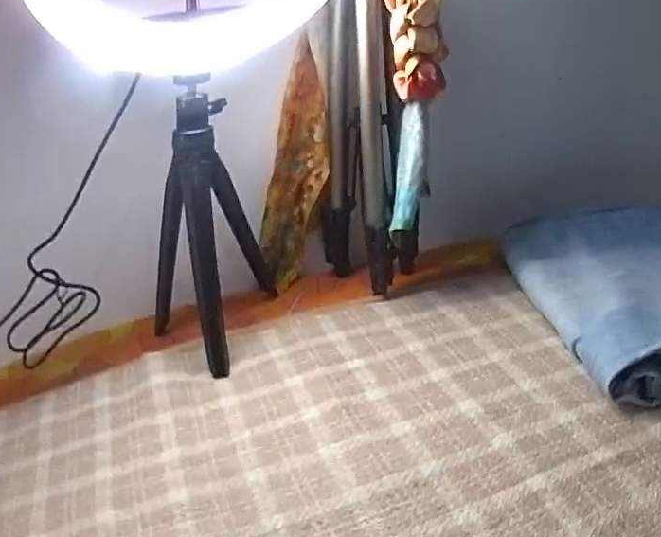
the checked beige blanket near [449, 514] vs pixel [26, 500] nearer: the checked beige blanket near [449, 514]
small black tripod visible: yes
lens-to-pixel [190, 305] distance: 0.52 m
